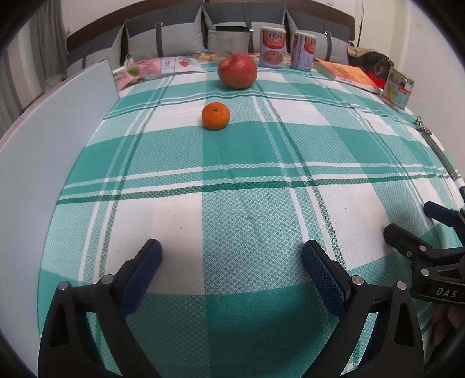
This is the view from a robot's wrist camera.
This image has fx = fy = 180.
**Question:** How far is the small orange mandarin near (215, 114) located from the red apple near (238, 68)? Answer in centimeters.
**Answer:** Somewhere around 12 cm.

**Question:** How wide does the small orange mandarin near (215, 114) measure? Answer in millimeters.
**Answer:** I'd estimate 31 mm.

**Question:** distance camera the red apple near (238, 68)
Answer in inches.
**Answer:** Roughly 9 in from the viewpoint.

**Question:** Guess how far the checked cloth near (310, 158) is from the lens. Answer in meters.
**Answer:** Approximately 0.16 m.

